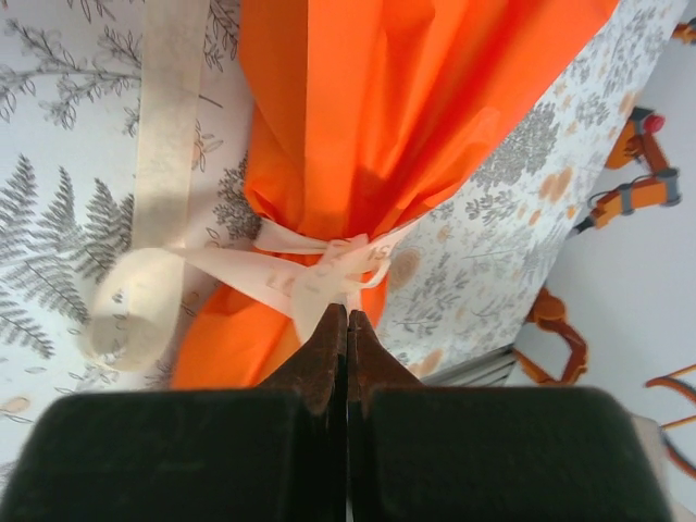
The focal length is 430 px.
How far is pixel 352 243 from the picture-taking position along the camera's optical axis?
19.6cm

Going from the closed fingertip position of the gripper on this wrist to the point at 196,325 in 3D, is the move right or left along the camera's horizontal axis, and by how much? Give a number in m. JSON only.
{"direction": "left", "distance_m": 0.077}

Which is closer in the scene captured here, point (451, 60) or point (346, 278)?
point (346, 278)

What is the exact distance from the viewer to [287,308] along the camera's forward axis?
0.192 metres

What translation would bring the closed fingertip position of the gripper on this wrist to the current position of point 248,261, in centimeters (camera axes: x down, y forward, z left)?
(-1.9, 4.7, 4.5)

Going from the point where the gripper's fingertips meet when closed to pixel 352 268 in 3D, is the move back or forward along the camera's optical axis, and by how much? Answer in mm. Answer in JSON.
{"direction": "forward", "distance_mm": 39}

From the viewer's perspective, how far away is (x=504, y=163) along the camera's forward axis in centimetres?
39.5

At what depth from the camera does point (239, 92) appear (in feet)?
0.644

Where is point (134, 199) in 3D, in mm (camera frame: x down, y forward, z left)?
(-27, 187, 92)

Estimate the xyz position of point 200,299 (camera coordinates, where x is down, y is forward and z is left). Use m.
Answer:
(0.021, 0.235, 0.079)

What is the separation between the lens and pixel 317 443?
0.154 feet

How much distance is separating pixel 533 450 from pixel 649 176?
0.737 metres

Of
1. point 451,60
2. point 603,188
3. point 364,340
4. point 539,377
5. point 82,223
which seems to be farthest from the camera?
point 539,377

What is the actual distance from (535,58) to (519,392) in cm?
22.7

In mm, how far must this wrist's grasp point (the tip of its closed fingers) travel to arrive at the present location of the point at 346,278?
37

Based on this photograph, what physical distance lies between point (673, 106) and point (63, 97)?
2.408 ft

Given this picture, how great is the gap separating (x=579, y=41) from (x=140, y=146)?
22.8 centimetres

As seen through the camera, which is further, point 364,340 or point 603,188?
point 603,188

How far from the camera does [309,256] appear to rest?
21.0 centimetres

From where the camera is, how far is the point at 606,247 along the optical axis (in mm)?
651

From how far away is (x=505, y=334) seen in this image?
63.9 cm

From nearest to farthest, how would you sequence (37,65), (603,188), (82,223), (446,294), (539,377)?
(37,65)
(82,223)
(446,294)
(603,188)
(539,377)

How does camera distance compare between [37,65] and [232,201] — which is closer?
[37,65]

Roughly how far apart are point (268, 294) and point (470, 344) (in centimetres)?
42.4

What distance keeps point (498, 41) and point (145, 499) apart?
234 mm

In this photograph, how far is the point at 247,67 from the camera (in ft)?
0.598

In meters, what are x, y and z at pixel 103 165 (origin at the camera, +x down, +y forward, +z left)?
(-0.039, 0.172, 0.098)
